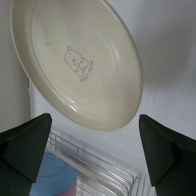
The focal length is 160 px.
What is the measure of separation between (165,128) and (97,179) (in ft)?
1.088

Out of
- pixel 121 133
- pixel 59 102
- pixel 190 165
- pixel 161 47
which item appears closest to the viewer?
pixel 190 165

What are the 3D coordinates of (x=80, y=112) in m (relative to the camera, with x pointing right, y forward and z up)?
(-0.027, 0.248, -0.023)

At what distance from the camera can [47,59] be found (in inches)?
9.38

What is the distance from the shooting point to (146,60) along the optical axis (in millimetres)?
349

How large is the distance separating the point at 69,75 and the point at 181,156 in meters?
0.188

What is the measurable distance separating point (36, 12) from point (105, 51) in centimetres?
10.4

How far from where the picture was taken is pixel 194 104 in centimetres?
31.0

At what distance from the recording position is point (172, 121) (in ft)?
1.116

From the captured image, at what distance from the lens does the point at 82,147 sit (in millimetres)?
528

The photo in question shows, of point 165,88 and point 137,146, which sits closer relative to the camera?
point 165,88

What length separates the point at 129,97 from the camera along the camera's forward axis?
175mm

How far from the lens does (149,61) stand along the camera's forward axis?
0.346 metres

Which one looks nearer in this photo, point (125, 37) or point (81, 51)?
point (125, 37)

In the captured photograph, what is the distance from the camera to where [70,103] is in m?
0.256

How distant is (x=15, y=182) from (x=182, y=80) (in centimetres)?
32.1

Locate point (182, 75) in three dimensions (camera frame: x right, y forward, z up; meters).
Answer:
(0.167, 0.313, 0.045)

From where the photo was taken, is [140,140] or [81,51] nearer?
[81,51]

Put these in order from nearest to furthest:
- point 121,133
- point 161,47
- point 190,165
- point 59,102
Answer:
point 190,165 → point 59,102 → point 161,47 → point 121,133

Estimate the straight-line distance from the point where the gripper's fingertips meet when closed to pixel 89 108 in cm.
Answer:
8.6

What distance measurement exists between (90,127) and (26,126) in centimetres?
14.0

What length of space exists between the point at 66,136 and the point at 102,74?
42.5 cm

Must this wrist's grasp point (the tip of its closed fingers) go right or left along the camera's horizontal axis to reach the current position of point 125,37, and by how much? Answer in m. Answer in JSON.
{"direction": "right", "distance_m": 0.027}

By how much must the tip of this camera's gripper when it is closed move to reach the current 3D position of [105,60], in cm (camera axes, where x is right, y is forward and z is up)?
(1.2, 3.0, 6.0)

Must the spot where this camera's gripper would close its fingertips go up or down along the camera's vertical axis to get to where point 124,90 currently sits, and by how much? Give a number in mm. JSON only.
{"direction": "up", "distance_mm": 26}

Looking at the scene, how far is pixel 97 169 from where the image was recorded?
506 mm

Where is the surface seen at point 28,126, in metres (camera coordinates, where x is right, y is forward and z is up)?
(-0.047, 0.109, -0.019)
